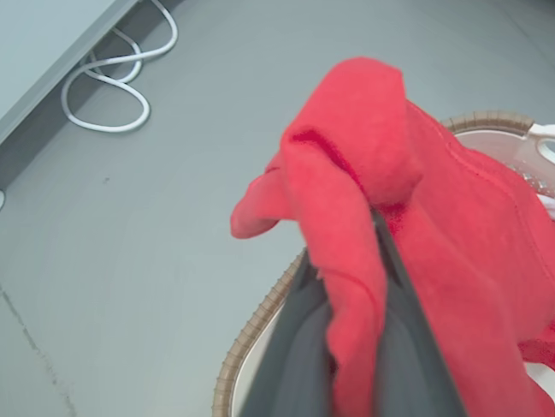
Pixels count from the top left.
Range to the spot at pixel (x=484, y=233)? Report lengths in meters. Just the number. 0.115
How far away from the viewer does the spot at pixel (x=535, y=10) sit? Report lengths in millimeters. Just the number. 425
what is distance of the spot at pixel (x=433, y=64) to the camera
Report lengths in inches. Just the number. 17.9
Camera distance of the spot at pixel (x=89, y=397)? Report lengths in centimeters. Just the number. 49.1
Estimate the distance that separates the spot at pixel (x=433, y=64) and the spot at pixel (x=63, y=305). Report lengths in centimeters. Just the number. 51.4
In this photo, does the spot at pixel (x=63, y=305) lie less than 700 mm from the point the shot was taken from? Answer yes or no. yes
